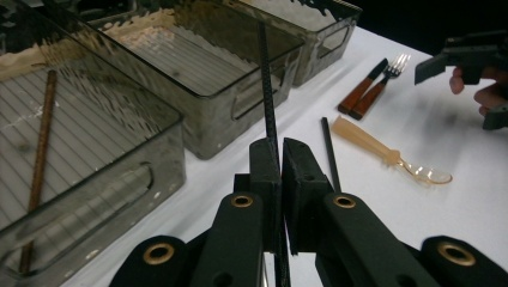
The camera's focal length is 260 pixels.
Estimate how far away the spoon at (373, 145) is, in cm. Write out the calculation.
Physical span ≈ 13.2 cm
Edge pixels: (333, 124), (445, 183)
Apparent span = √((445 - 333)² + (183 - 124)²) = 127 px
Depth = focal length · physical span / apparent span = 260 · 13.2 / 127 = 27.0 cm
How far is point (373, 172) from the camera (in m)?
0.270
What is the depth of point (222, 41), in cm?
36.4
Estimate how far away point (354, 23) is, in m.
0.382
